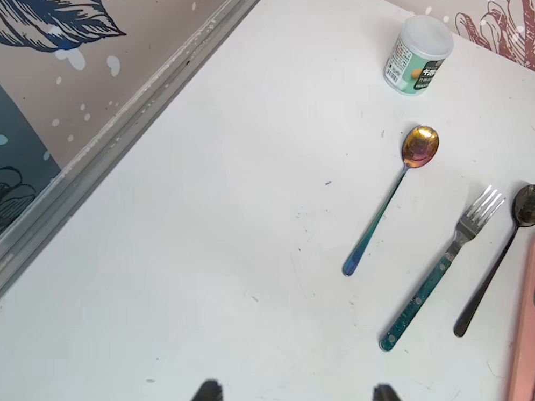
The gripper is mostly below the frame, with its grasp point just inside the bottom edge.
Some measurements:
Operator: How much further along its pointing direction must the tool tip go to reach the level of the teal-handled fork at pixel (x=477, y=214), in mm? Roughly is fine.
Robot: 305 millimetres
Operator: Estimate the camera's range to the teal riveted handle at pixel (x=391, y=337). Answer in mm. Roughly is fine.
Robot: 333 millimetres
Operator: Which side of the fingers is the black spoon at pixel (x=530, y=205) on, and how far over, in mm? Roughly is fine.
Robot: 272 millimetres to the right
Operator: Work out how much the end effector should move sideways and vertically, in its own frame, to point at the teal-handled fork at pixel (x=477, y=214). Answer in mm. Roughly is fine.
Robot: 207 millimetres to the right, then 125 millimetres down
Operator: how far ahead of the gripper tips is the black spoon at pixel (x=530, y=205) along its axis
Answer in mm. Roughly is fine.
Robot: 313 millimetres
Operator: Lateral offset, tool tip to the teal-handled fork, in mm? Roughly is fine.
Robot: 207 millimetres to the right
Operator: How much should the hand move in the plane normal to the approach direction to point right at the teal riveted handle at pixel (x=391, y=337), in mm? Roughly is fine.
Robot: 83 millimetres to the right, then 174 millimetres down
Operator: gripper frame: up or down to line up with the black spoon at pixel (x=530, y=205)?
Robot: down
